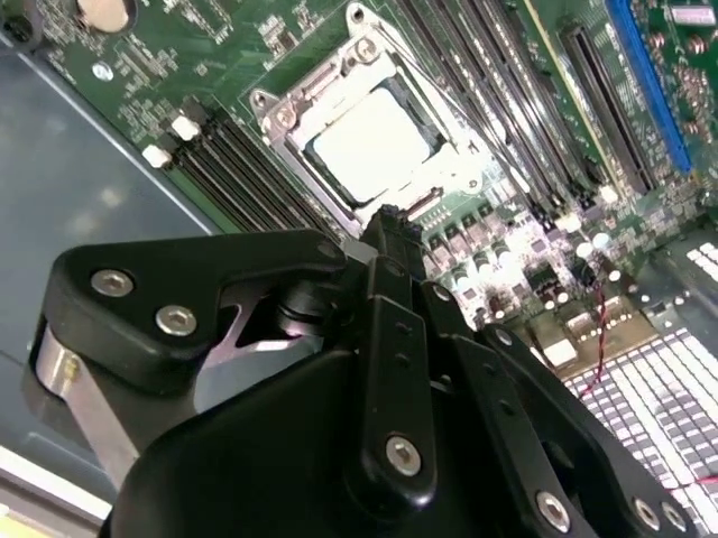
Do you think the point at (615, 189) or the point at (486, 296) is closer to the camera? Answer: point at (615, 189)
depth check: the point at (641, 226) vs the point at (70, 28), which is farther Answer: point at (641, 226)
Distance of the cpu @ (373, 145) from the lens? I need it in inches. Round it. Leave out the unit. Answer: 8
